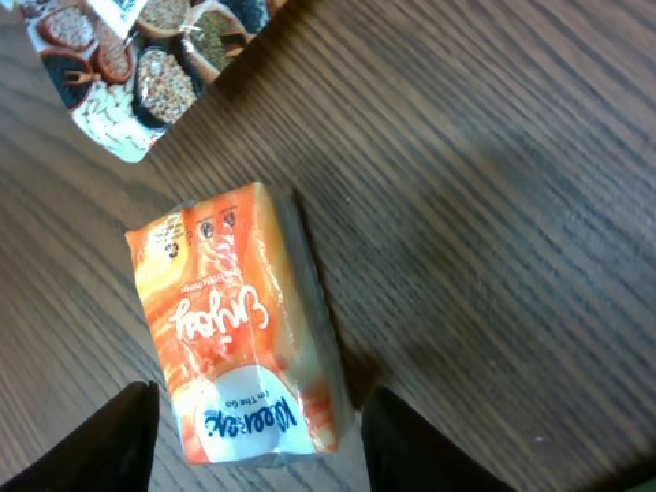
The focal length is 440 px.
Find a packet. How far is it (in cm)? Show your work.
Location: (228, 287)
Edge pixels: (204, 201), (279, 464)
Size in the image = √((279 - 204)² + (464 - 201)²) = 273 px
Actual size ≈ 7.8 cm
Depth = focal length × actual size / size in the image = 440 × 7.8 / 273 = 12.6 cm
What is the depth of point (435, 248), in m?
0.13
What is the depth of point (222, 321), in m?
0.13
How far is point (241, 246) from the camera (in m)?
0.12
